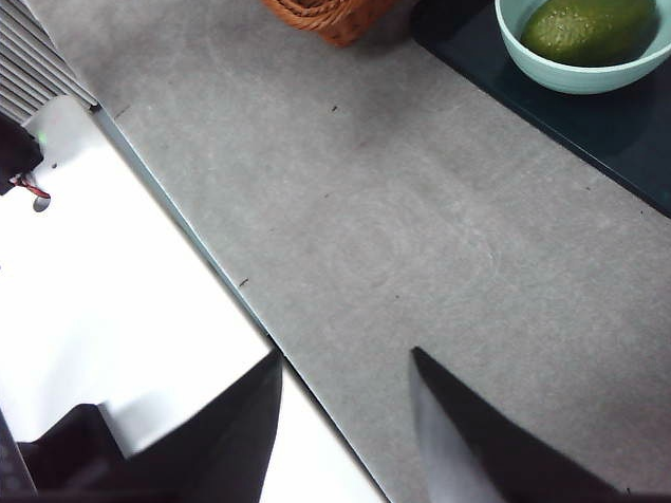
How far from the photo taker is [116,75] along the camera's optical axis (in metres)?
0.473

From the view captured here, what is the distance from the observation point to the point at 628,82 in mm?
291

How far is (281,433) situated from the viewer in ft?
1.046

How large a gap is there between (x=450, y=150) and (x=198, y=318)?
22.7 cm

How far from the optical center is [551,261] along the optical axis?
1.001ft

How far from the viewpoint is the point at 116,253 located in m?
0.403

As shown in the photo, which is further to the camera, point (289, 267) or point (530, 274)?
point (289, 267)

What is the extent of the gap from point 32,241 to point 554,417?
1.449 feet

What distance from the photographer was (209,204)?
1.295ft

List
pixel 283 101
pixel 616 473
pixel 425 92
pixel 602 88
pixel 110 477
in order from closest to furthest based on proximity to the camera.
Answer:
1. pixel 110 477
2. pixel 616 473
3. pixel 602 88
4. pixel 425 92
5. pixel 283 101

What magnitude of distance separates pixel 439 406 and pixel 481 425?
1.0 centimetres

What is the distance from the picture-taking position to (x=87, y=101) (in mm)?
474

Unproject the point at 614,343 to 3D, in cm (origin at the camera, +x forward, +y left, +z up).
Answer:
(28.1, -16.5, -5.5)

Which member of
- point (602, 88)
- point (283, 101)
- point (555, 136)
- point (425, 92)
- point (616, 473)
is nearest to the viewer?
point (616, 473)

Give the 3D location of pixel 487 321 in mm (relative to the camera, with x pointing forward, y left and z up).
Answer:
(305, -98, -45)

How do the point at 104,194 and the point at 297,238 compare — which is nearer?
the point at 297,238

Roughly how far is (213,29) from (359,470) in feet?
1.324

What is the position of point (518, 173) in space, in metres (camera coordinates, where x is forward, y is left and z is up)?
(0.329, -0.127, 0.054)

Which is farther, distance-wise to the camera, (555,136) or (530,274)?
(555,136)

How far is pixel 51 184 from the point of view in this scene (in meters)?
0.449

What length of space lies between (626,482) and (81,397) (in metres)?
0.370

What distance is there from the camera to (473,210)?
330mm

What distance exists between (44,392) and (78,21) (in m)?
0.386
